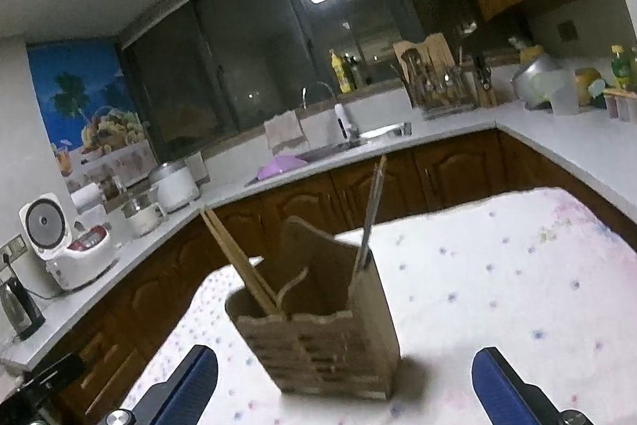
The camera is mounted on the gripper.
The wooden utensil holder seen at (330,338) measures 187 mm across.
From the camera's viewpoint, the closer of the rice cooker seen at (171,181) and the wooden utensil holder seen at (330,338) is the wooden utensil holder.
